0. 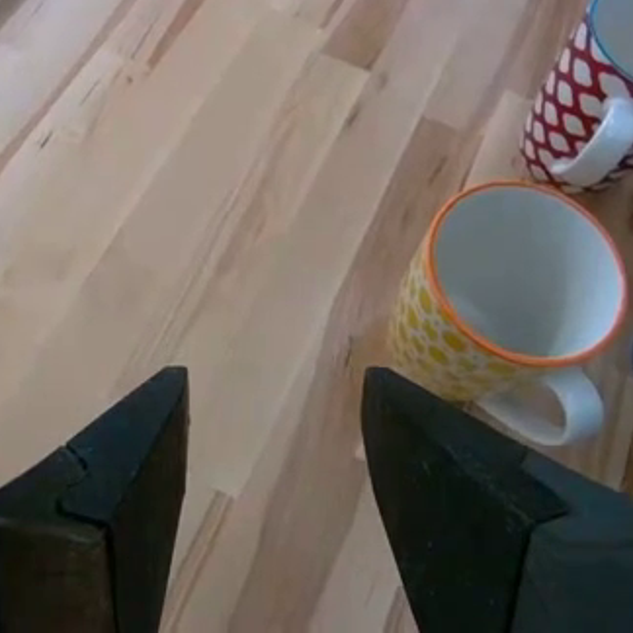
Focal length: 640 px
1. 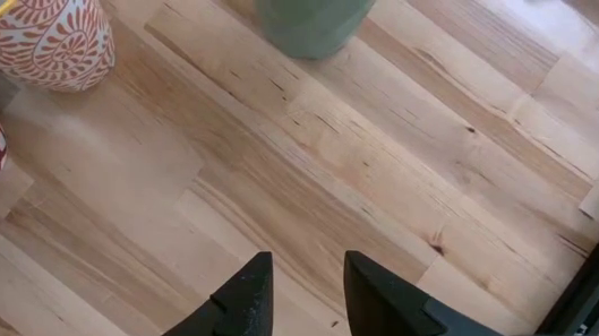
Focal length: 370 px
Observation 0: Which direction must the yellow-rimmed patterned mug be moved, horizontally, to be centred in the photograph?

Left

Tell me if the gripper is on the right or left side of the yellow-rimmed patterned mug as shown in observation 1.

Right

